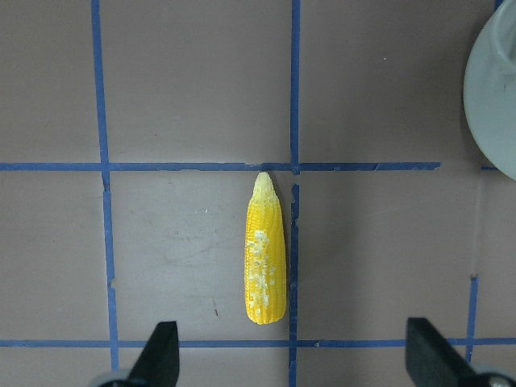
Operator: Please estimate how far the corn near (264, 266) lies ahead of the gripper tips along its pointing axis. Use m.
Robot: 0.278
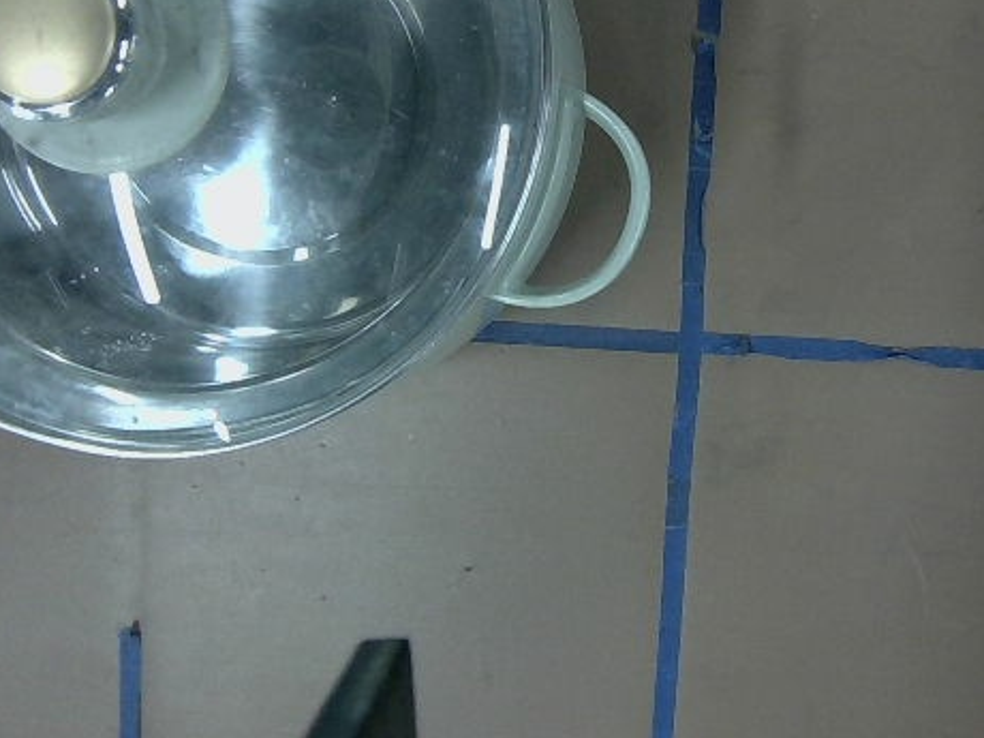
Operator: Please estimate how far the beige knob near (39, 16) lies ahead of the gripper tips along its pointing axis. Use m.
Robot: 0.087
